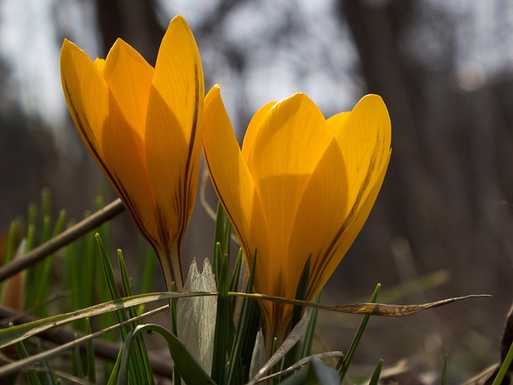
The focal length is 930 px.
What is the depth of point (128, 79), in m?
0.157
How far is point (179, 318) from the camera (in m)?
0.156
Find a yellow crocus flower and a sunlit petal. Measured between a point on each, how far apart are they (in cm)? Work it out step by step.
Yellow crocus flower: at (144, 131), depth: about 15.5 cm
Sunlit petal: at (175, 125), depth: about 15.2 cm
Difference in the image plane: about 0.6 cm
Depth difference = 15.5 - 15.2 = 0.3 cm
Total distance = sqrt(difference in the image plane^2 + depth difference^2) = sqrt(0.6^2 + 0.3^2) = 0.7 cm
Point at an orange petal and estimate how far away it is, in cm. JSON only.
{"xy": [232, 176], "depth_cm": 15.0}
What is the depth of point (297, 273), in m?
0.155
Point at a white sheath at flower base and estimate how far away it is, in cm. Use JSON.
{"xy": [198, 315], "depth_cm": 15.6}
